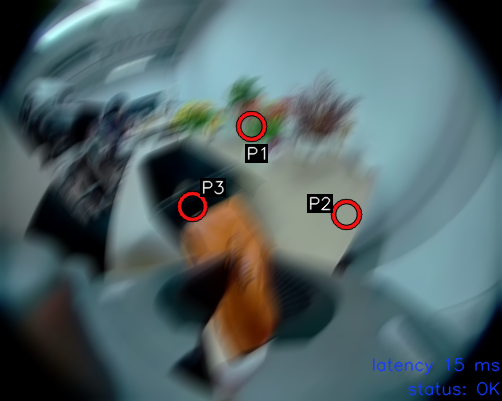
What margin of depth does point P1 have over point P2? The gap is 5.7cm.
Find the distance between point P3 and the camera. 15.9cm from the camera.
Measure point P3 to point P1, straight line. It comes to 25.9cm.
